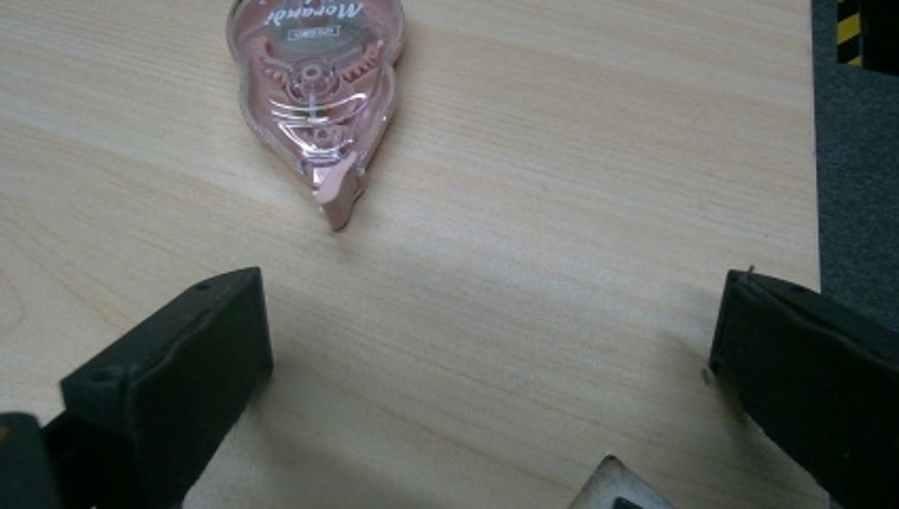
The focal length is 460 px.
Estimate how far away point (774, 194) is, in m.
0.12
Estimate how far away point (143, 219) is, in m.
0.12
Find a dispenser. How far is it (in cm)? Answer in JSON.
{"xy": [316, 88], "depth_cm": 12.0}
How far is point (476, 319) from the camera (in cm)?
10.5
